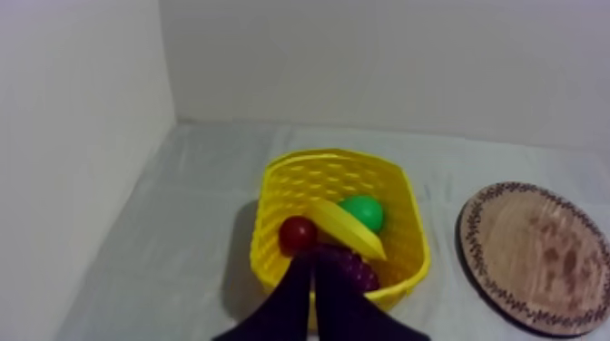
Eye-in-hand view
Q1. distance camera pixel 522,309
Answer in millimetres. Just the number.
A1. 387

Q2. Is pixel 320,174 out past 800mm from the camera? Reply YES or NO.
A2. NO

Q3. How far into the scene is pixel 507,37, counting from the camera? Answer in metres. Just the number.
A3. 0.597

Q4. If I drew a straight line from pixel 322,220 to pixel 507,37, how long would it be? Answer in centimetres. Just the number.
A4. 54.3

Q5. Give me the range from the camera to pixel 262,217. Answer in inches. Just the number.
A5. 16.3

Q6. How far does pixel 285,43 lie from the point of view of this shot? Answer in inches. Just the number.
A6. 26.2

